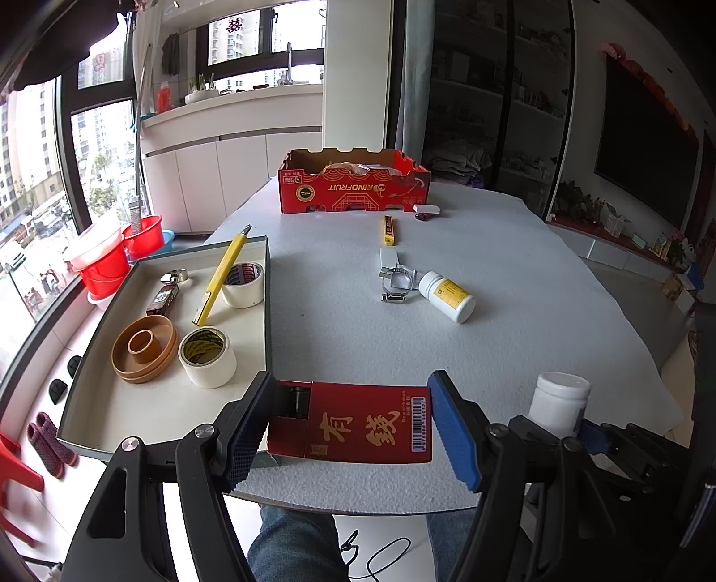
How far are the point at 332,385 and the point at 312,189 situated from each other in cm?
44.5

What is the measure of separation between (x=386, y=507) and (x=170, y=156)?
1.75m

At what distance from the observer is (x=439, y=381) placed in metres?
0.10

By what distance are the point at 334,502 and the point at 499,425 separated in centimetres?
13.5

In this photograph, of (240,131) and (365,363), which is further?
(240,131)

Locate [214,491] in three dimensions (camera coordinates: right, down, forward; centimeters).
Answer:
(-3.4, 4.6, 5.0)

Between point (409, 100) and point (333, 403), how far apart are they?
110.1cm

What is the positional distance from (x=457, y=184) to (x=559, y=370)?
42.11 inches

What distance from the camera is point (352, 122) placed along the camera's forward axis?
0.95 metres

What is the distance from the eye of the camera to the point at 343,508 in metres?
0.15

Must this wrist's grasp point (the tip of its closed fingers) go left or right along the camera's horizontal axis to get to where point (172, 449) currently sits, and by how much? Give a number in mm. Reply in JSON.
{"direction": "left", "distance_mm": 58}

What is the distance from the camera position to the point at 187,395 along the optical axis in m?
0.20

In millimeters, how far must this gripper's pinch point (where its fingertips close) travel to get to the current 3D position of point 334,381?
106

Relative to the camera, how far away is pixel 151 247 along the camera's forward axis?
1.22 meters

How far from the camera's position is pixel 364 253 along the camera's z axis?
394mm

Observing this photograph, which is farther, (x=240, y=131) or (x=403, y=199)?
(x=240, y=131)

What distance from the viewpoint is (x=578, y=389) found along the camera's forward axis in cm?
11.2

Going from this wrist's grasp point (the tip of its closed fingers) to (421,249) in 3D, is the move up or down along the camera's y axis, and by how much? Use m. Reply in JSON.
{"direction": "up", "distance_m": 0.123}

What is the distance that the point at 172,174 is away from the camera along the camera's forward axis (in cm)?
121.6

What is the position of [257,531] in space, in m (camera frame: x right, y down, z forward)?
(-0.231, 0.556, 0.480)

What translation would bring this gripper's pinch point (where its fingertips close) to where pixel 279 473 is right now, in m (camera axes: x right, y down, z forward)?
(-0.051, 0.084, 0.034)

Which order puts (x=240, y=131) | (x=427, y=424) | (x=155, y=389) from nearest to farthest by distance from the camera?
(x=427, y=424) < (x=155, y=389) < (x=240, y=131)

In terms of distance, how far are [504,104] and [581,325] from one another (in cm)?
142.0

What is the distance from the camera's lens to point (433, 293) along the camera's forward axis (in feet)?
0.96

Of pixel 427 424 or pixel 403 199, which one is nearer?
pixel 427 424

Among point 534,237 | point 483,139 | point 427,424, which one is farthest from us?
point 483,139

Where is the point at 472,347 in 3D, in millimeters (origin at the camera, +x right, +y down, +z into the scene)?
(125, 43, 264)
